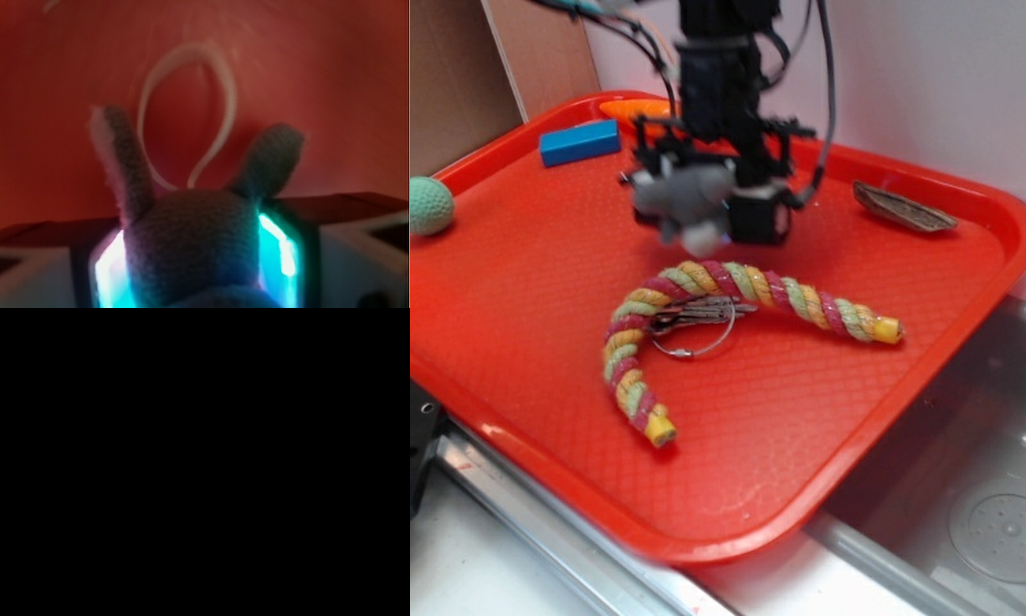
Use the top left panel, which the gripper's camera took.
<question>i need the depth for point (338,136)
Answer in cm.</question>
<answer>Estimated at 10 centimetres.</answer>
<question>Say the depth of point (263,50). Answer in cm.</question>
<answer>The camera is 9 centimetres from point (263,50).</answer>
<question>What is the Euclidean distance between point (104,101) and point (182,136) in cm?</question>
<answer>The distance is about 4 centimetres.</answer>
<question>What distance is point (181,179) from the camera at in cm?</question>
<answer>Close to 10 centimetres.</answer>
